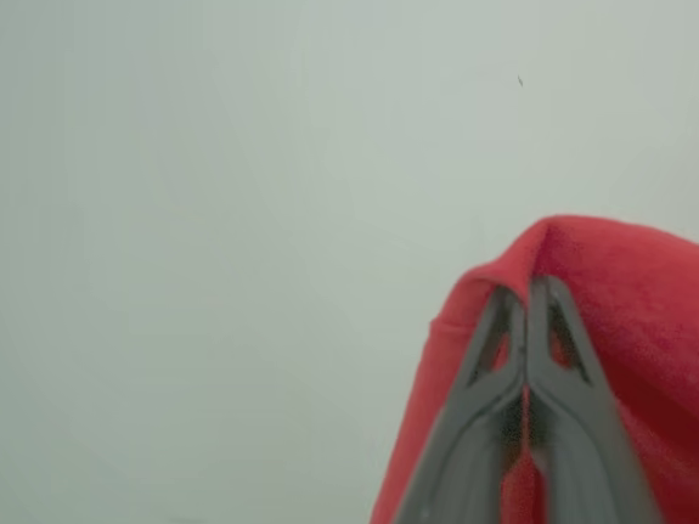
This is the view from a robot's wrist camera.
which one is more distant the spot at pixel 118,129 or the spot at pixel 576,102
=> The spot at pixel 576,102
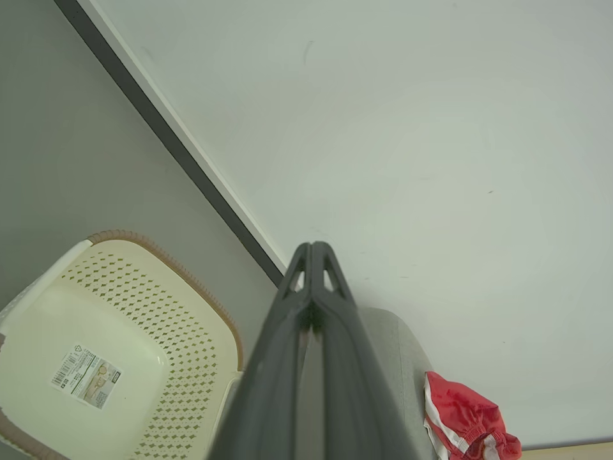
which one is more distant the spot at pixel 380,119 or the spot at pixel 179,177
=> The spot at pixel 179,177
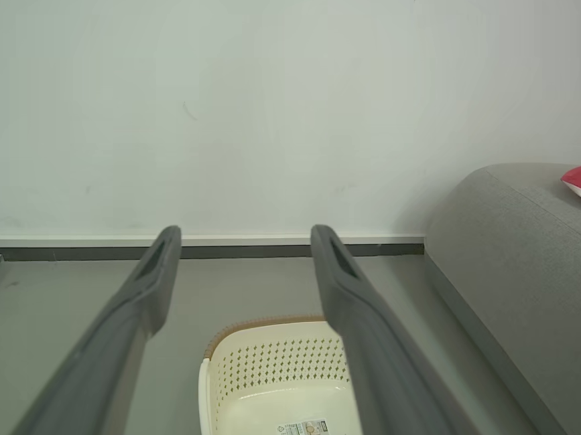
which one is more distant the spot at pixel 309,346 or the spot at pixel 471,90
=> The spot at pixel 471,90
